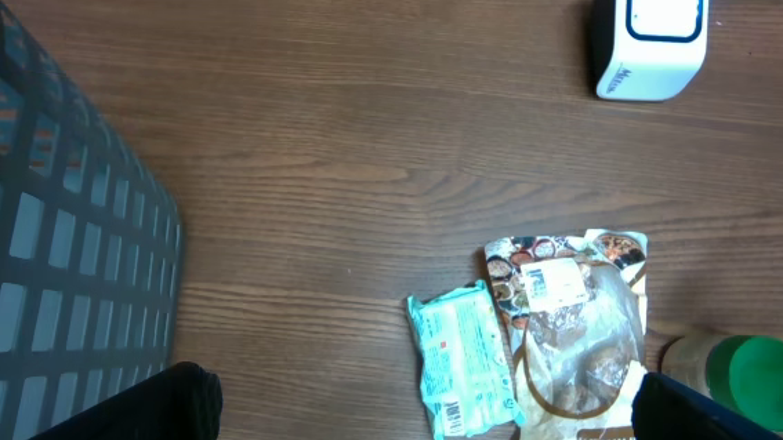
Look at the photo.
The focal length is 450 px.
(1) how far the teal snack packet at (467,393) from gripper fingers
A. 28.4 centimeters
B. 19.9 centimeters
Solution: A
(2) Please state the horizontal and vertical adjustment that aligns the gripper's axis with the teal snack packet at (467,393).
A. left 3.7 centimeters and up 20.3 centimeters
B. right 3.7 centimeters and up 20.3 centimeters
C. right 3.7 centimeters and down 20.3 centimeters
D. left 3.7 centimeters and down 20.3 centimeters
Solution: C
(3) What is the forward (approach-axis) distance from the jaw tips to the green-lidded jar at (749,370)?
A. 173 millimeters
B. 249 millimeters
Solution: A
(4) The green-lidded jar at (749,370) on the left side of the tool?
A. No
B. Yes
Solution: A
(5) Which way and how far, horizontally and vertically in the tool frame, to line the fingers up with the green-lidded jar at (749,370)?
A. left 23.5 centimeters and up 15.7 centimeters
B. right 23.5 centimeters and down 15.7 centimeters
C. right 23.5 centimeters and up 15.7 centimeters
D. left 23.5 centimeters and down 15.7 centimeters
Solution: B
